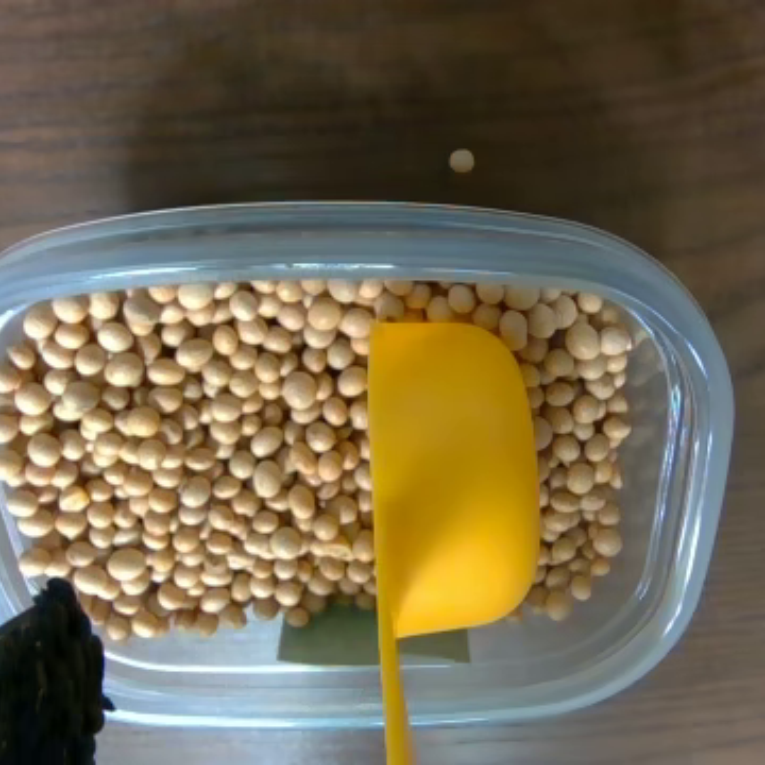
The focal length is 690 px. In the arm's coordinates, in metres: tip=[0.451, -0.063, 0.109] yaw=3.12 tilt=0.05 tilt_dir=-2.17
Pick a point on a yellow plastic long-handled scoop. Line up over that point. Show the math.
Yellow plastic long-handled scoop: pixel (453, 479)
Spot straight below the gripper: (409, 486)
Error right in the image ≈ 0.008 m
Error up in the image ≈ 0.000 m
Image right, in the arm's axes = (cos(yaw), sin(yaw)) = (cos(3.12), sin(3.12)) = (-1.000, 0.022)
Image up, in the arm's axes = (-sin(yaw), cos(yaw)) = (-0.022, -1.000)
Move = error right × image right + error up × image up = 0.008 × (-1.000, 0.022) + 0.000 × (-0.022, -1.000) = (-0.008, 0.000) m
Goal = tip + move = (0.451, -0.063) + (-0.008, 0.000) = (0.443, -0.063) m
Distance to move = √((-0.008)² + 0.000²) = 0.008 m
Lined up before moving (within 0.02 m)? 0.008 < 0.02, so yes
